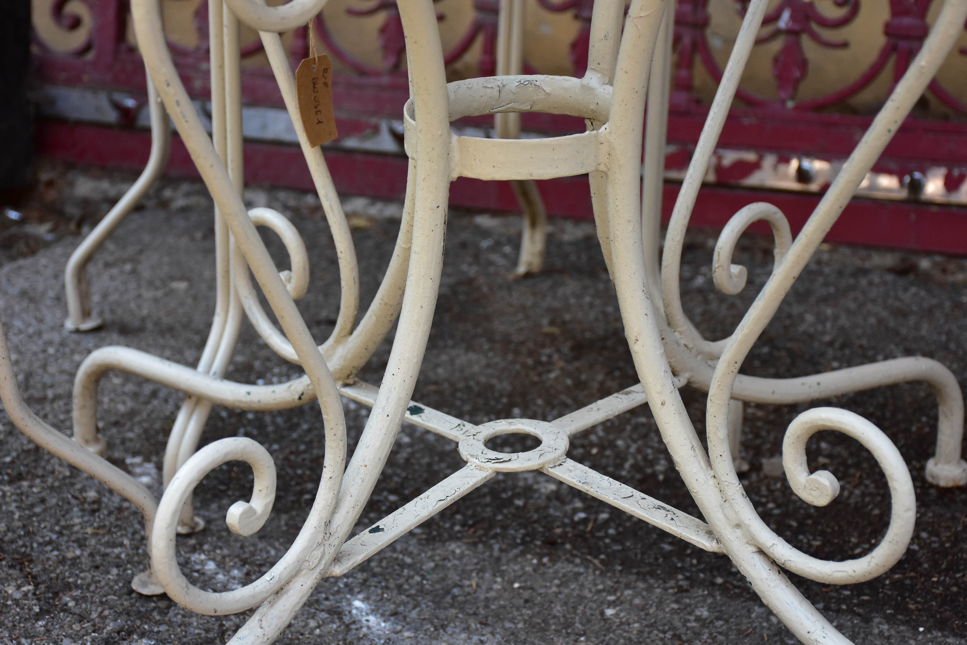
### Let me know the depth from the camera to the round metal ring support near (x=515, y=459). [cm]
119.6 cm.

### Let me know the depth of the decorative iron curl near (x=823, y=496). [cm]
104.9 cm.

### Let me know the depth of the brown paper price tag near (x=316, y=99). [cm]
118.9 cm.

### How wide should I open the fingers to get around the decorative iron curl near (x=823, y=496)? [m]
0.124 m.

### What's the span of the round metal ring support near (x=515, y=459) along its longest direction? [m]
0.094 m.

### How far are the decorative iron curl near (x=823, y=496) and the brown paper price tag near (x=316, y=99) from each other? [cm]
52.0 cm.

